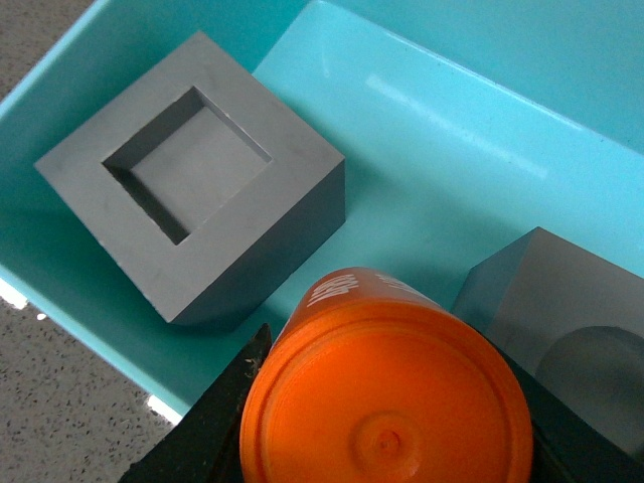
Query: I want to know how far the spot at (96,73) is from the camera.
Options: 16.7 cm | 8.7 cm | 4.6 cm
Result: 16.7 cm
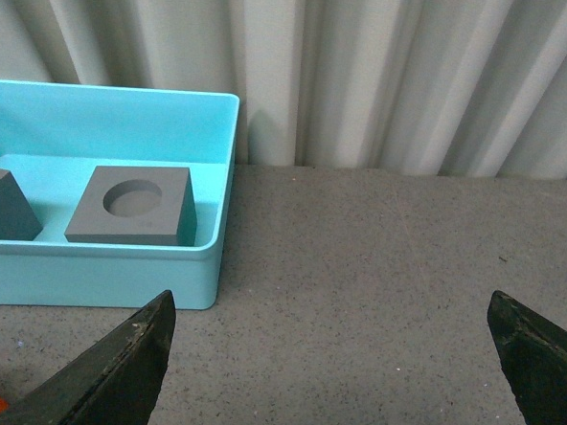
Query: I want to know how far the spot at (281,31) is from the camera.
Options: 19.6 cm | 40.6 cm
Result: 40.6 cm
